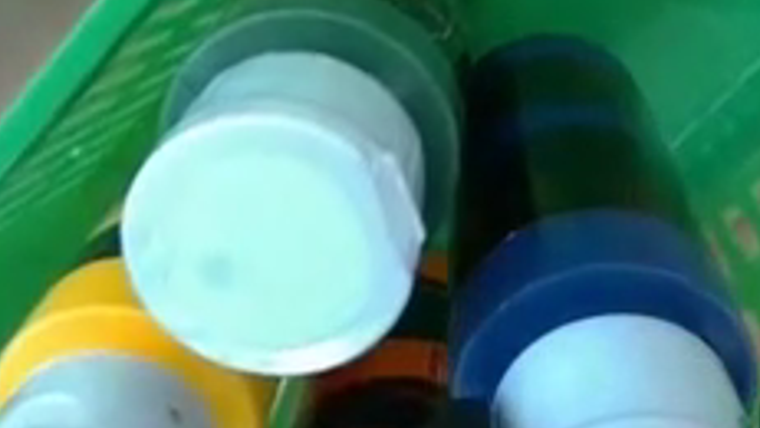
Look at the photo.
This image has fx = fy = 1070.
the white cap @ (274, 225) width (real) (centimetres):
2.7
